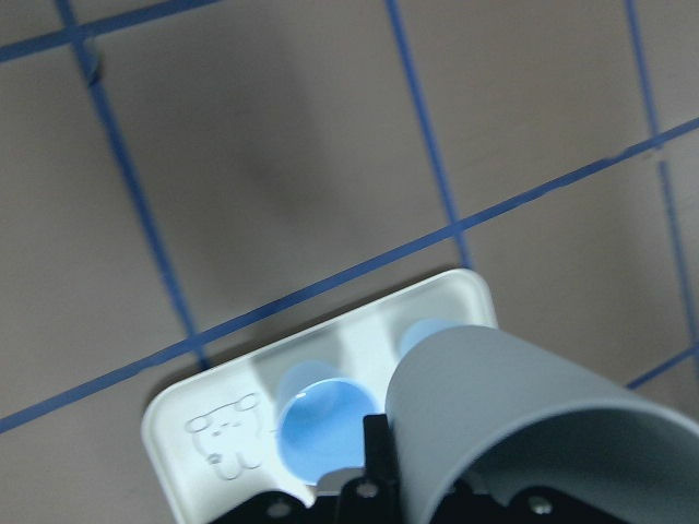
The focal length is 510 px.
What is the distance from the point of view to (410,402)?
0.463 ft

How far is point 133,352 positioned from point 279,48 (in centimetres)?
26.0

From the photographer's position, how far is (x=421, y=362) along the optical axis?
154 millimetres

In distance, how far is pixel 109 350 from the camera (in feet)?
1.25

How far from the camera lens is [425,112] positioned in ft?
1.44

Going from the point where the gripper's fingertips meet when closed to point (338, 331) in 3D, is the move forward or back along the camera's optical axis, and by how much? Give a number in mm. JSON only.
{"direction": "forward", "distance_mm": 270}

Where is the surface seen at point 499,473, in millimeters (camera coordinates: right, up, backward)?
(49, -70, -168)

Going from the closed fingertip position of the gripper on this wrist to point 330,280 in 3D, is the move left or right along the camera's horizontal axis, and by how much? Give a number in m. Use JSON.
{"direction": "left", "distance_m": 0.031}

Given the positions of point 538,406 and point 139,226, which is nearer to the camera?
point 538,406

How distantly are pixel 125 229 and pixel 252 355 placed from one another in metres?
0.14

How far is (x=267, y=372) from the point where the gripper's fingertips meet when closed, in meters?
0.27

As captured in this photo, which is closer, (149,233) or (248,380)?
(149,233)

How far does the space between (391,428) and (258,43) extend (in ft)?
1.11

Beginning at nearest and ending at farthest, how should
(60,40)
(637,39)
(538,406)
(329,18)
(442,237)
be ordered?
(538,406)
(60,40)
(329,18)
(442,237)
(637,39)

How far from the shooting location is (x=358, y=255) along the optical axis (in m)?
0.43

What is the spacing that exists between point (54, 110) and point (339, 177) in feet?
0.70

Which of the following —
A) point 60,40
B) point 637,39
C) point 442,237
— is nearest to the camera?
point 60,40

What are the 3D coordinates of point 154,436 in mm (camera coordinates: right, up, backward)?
(-153, -133, -391)

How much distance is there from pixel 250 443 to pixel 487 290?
251 mm

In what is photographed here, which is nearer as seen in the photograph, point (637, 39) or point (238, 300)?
point (238, 300)

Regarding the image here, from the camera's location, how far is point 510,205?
1.555 feet

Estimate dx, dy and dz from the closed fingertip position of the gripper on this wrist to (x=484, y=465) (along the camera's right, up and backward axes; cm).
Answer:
(3.2, -1.1, -1.1)

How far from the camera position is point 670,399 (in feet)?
1.84

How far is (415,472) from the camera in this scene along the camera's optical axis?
121 mm

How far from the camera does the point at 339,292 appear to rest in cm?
43.2

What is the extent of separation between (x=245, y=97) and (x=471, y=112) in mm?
198

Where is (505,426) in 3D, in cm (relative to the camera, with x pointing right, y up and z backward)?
(2.9, -3.1, -9.6)
